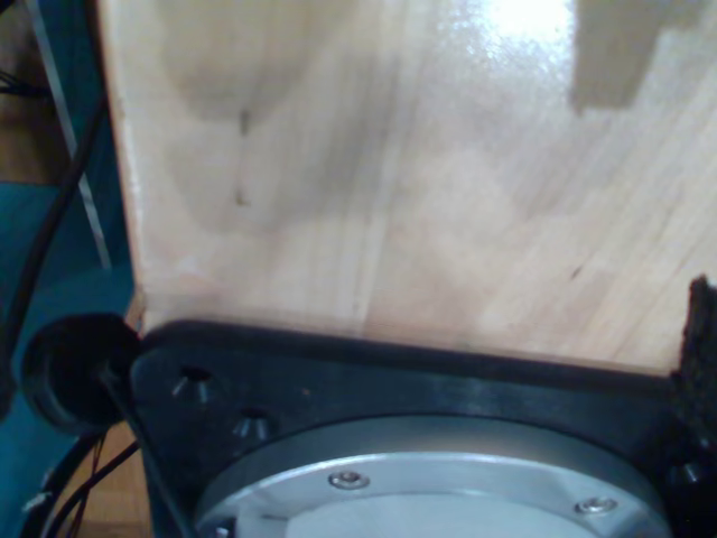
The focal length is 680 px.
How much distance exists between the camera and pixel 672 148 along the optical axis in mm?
102

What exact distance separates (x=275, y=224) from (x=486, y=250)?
0.036 metres

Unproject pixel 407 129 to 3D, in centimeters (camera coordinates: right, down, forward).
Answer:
(0.8, -2.1, 10.1)

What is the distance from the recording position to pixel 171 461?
0.515ft

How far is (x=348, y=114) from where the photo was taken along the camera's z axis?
0.100 meters

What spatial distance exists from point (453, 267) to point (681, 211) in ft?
0.122

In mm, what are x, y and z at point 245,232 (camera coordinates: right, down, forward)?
(-19, -7, 116)

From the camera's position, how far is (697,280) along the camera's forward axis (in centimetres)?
12.2

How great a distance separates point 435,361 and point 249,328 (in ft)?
0.121

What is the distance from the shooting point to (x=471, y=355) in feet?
0.447

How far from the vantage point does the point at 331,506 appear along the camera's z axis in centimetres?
14.6

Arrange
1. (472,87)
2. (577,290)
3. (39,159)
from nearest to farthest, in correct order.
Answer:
(472,87) < (577,290) < (39,159)

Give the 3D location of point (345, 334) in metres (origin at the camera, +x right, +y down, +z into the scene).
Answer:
(-0.002, 0.012, 0.134)

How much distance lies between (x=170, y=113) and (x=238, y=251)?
0.028 meters

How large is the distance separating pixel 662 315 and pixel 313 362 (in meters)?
0.065

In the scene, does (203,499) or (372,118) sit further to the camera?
(203,499)

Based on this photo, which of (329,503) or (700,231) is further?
(329,503)

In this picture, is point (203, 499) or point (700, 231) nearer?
point (700, 231)

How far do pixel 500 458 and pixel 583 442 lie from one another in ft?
0.067

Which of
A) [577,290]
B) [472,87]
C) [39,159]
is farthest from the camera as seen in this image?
[39,159]

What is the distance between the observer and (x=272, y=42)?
0.092 metres

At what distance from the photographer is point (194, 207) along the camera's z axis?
0.370 feet

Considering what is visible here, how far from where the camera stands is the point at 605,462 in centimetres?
14.3
